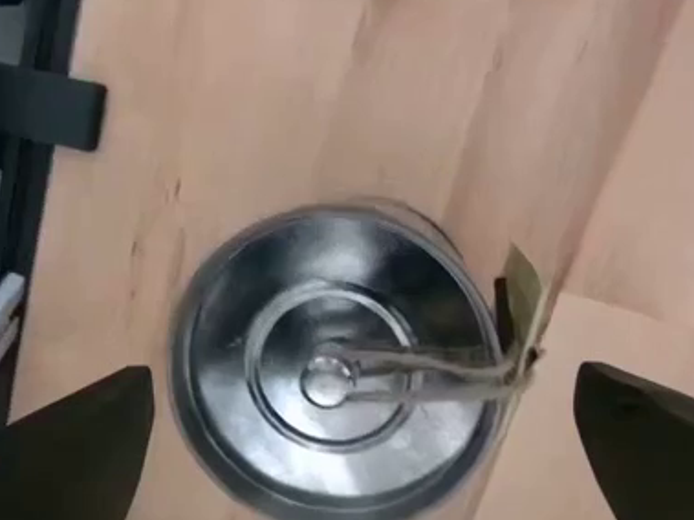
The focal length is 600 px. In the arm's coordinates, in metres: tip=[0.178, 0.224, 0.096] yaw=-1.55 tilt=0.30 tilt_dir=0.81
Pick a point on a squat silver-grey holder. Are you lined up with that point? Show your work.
Squat silver-grey holder: pixel (341, 367)
Where the gripper would land: (377, 364)
Gap right in the image ~ -0.007 m
Gap up in the image ~ -0.001 m
Image right, in the arm's axes = (cos(yaw), sin(yaw)) = (cos(-1.55), sin(-1.55)) = (0.021, -1.000)
Image up, in the arm's axes = (-sin(yaw), cos(yaw)) = (1.000, 0.021)
Move = gap right * image right + gap up * image up = -0.007 * (0.021, -1.000) + (-0.001) * (1.000, 0.021) = (-0.001, 0.007) m
Goal = tip + move = (0.178, 0.224) + (-0.001, 0.007) = (0.177, 0.231) m
Distance to move = sqrt((-0.001)**2 + 0.007**2) = 0.007 m
Lined up (within 0.02 m)? 0.007 < 0.02, so yes
